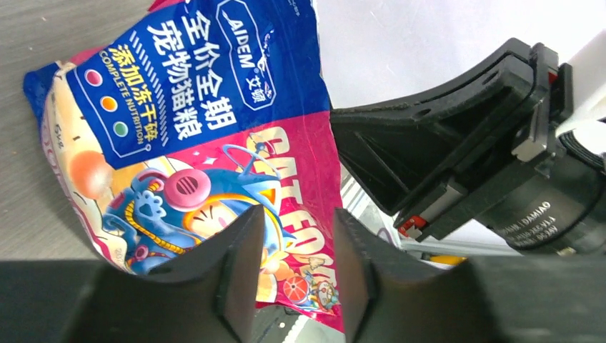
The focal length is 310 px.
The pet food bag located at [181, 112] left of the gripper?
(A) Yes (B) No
A
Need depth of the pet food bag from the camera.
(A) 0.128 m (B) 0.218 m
B
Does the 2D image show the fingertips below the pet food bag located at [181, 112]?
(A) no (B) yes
B
